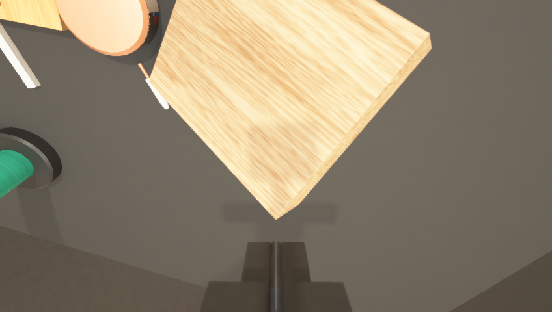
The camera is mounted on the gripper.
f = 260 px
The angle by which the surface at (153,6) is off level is 90°.
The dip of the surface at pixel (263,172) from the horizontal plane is 38°.
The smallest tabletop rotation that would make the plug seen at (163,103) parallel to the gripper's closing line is 69°.
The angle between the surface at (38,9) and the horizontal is 0°.
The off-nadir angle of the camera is 32°.
